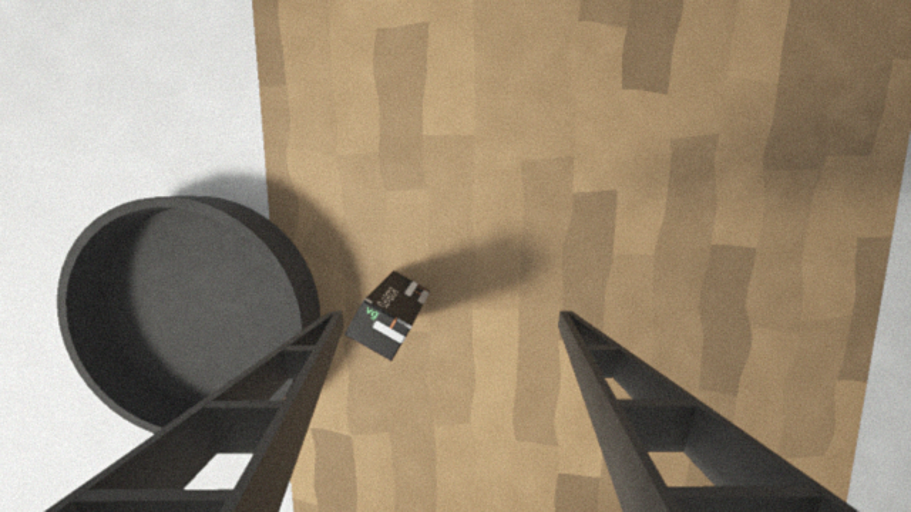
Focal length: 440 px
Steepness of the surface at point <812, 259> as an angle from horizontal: 0°
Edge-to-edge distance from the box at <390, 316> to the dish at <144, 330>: 2.8 centimetres
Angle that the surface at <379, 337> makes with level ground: 0°
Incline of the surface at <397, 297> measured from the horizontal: 90°
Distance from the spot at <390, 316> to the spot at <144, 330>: 14.8 centimetres
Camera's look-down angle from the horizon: 79°
